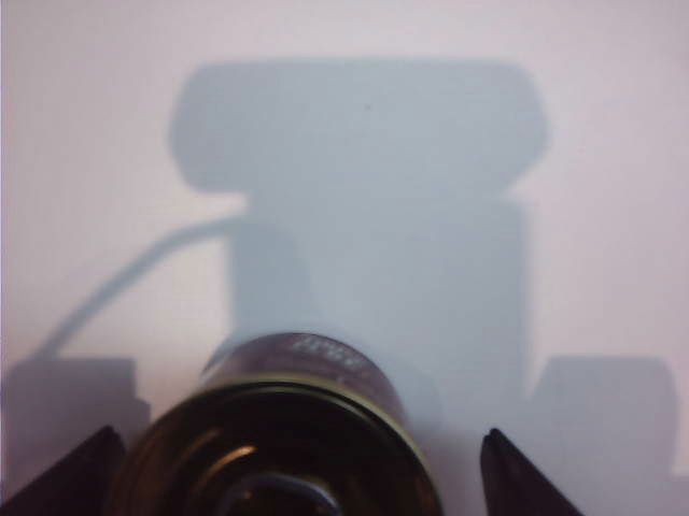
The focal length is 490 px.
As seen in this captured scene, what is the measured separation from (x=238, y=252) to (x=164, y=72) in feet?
0.138

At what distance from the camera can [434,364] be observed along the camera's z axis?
0.369 feet

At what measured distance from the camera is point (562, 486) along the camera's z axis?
0.115 metres

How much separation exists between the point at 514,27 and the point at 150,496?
11.4cm

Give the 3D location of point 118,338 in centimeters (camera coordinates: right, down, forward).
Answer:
(-5.2, 1.8, 11.1)

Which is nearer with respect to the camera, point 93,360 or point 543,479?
point 543,479

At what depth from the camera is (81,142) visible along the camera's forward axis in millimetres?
108

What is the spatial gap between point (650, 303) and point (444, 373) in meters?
0.050

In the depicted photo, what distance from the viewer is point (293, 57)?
0.351ft

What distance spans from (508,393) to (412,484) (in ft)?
0.149

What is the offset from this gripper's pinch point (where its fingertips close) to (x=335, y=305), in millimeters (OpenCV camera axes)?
(5, -26, 15)

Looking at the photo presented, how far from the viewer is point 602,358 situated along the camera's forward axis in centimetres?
11.3

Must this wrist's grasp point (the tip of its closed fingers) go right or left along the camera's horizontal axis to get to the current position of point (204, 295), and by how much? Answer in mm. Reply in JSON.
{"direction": "left", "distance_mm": 24}

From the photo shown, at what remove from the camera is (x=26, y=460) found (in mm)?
113

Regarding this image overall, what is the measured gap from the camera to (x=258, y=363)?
0.277ft

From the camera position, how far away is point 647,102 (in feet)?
0.356

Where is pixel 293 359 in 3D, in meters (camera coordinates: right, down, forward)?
(-0.010, 0.018, 0.087)

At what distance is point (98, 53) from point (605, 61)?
0.363 feet

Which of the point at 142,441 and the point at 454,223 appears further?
the point at 454,223

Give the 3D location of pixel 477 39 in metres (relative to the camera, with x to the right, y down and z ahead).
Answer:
(0.028, -0.047, 0.107)

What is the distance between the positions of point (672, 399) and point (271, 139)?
109 mm

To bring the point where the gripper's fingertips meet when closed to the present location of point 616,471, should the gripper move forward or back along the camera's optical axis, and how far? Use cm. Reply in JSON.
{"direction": "forward", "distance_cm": 1.9}

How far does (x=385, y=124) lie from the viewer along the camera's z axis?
0.108m

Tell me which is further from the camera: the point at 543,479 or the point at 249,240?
the point at 249,240

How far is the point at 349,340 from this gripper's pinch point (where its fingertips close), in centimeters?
2.6
